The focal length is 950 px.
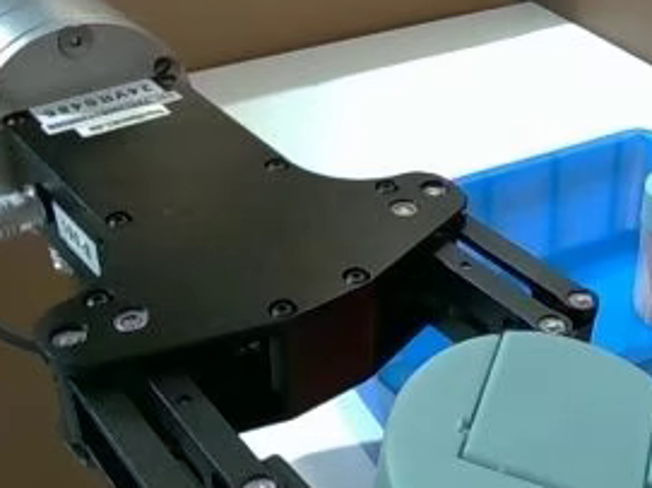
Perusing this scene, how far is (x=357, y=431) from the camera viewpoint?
0.464 m

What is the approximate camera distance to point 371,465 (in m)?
0.445

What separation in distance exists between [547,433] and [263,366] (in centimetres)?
5.9

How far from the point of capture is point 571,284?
183mm

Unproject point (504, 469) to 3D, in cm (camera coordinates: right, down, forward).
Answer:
(2.6, 3.4, 13.7)

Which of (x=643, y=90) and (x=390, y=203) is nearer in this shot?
(x=390, y=203)

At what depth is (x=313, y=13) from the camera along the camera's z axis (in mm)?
860

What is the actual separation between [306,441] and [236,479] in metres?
0.328

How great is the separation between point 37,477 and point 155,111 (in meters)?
0.813

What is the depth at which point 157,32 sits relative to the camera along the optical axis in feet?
2.671

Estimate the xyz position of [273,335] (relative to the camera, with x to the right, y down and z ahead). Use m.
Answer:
(-0.009, 0.016, 0.167)

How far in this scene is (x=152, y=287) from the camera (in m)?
0.174

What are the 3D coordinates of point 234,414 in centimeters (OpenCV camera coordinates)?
(-1.6, 3.1, 17.4)

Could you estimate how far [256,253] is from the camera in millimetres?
182

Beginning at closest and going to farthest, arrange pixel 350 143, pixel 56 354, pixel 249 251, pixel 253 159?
pixel 56 354 < pixel 249 251 < pixel 253 159 < pixel 350 143

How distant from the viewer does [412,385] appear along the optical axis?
5.36 inches

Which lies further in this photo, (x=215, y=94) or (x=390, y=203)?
(x=215, y=94)

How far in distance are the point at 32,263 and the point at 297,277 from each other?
2.293ft

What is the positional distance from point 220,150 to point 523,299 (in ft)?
0.248

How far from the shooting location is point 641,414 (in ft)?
0.449

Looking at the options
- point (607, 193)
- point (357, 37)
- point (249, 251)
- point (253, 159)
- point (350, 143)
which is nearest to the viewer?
point (249, 251)

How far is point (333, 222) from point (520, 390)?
0.223 feet
